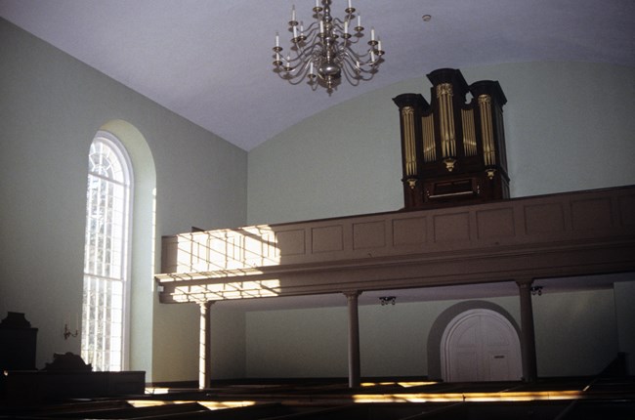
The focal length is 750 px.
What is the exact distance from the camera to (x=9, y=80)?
40.4 ft

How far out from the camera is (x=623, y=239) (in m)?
11.5

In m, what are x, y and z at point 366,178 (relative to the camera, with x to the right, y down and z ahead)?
(1.18, -0.76, 18.03)

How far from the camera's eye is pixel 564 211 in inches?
476

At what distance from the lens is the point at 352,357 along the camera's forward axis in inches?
523

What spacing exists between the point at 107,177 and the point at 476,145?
24.1 ft

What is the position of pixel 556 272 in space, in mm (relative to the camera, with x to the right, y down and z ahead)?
(3822, 993, 12016)

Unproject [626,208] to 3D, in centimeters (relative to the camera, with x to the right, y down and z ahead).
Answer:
(481, -2, 1169)

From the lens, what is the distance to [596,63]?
53.5 ft

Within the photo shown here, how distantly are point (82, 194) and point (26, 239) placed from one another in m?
1.69

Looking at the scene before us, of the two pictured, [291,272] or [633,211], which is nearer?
[633,211]

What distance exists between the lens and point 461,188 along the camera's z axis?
14.2 metres

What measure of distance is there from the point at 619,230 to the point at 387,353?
6.85 metres

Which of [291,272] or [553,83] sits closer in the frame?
[291,272]

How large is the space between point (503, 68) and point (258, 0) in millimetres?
6570

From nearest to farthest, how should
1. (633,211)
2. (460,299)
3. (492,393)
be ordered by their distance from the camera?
(492,393) < (633,211) < (460,299)

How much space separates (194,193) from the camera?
16891mm

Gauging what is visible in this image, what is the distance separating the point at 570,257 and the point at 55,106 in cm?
912

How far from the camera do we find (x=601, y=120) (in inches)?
634

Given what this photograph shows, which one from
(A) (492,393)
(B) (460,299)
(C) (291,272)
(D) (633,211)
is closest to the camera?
(A) (492,393)

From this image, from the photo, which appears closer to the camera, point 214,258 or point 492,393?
point 492,393

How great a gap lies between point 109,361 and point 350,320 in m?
4.85

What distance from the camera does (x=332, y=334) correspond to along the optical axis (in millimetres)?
17656
